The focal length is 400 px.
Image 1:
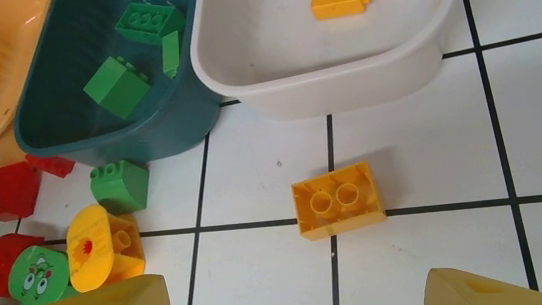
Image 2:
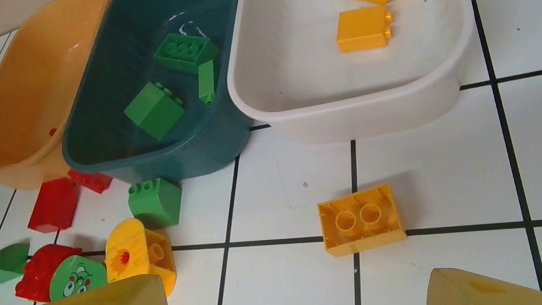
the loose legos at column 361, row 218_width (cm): 3.4
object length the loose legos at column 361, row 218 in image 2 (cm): 4.9
